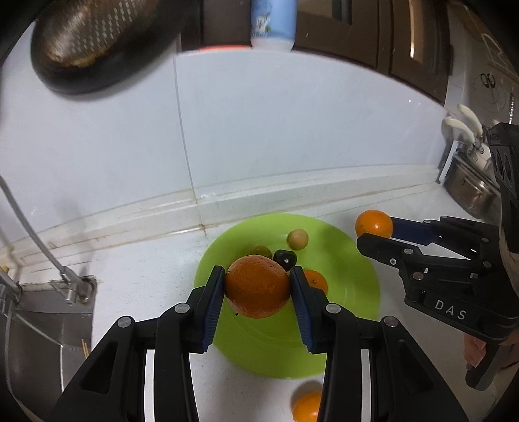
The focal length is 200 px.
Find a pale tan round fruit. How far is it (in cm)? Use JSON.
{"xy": [297, 239], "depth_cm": 25.1}
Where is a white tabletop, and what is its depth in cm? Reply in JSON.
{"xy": [136, 282], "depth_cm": 22.2}
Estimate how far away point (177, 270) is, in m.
0.241
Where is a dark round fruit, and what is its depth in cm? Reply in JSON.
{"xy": [285, 258], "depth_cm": 22.6}
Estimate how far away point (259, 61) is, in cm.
17.8
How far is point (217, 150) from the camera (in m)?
0.243
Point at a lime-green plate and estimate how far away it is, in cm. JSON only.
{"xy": [350, 286], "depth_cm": 21.2}
